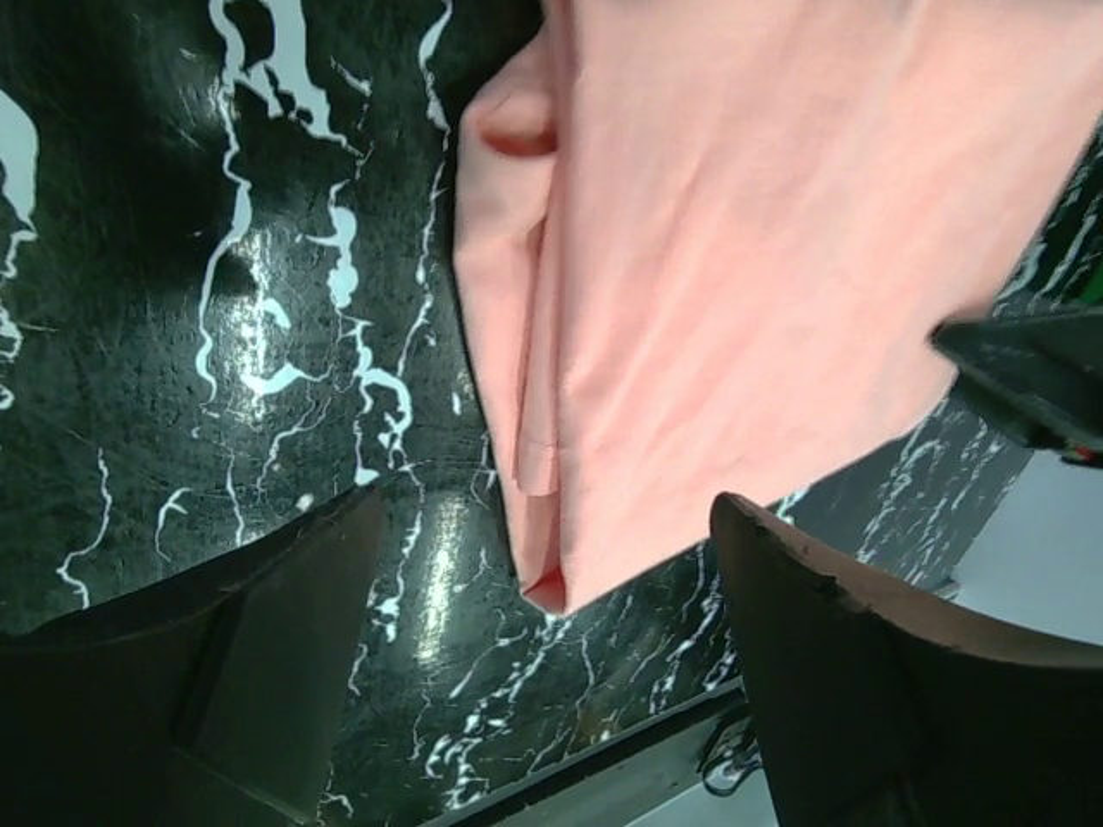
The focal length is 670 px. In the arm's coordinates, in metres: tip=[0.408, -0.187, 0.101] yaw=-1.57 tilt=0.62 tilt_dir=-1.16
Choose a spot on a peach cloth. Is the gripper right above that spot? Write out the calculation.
Peach cloth: pixel (729, 205)
Where the gripper would land: (397, 344)
Offset right in the image ~ 0.101 m
Offset up in the image ~ 0.035 m
Image right, in the arm's axes = (cos(yaw), sin(yaw)) = (cos(-1.57), sin(-1.57)) = (0.001, -1.000)
Image up, in the arm's axes = (-sin(yaw), cos(yaw)) = (1.000, 0.001)
Move = offset right * image right + offset up * image up = 0.101 * (0.001, -1.000) + 0.035 * (1.000, 0.001) = (0.035, -0.101) m
Target = tip + move = (0.408, -0.187) + (0.035, -0.101) = (0.443, -0.288) m
Length of the move = sqrt(0.035**2 + (-0.101)**2) = 0.107 m
Lined up (within 0.02 m)? 0.107 >= 0.02, so no
